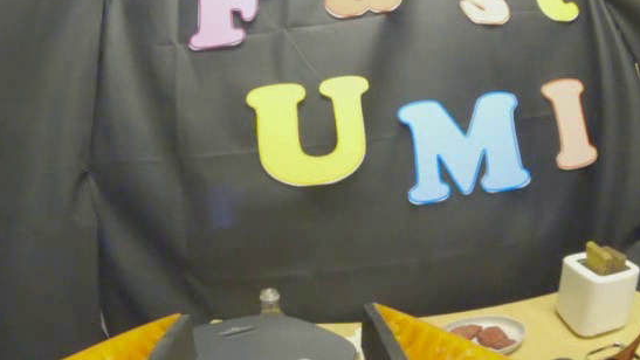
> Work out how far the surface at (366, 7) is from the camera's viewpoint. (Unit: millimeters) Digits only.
1053
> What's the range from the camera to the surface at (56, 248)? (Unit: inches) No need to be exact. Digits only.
33
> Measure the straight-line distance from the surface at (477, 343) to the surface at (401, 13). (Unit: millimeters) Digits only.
1061
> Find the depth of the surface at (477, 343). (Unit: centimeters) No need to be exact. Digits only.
70
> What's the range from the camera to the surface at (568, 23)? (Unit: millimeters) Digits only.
1011
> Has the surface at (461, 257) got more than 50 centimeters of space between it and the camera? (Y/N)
Y.
